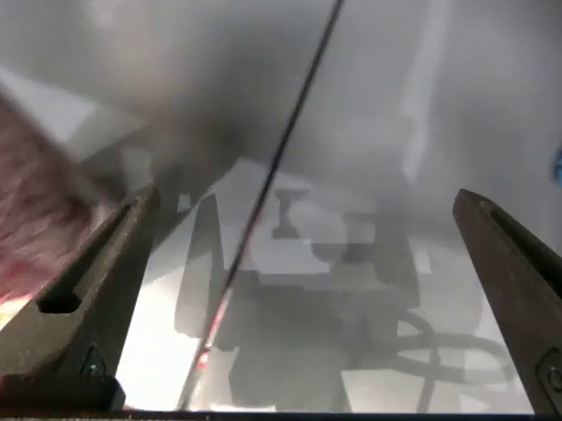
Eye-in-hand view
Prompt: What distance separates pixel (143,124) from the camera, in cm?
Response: about 22.3 centimetres

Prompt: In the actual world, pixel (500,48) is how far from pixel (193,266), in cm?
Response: about 23.4 centimetres

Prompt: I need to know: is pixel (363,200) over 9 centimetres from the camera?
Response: yes

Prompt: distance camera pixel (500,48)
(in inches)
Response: about 9.6 inches

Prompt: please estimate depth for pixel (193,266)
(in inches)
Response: about 7.9 inches

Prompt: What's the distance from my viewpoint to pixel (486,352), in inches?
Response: about 7.4 inches

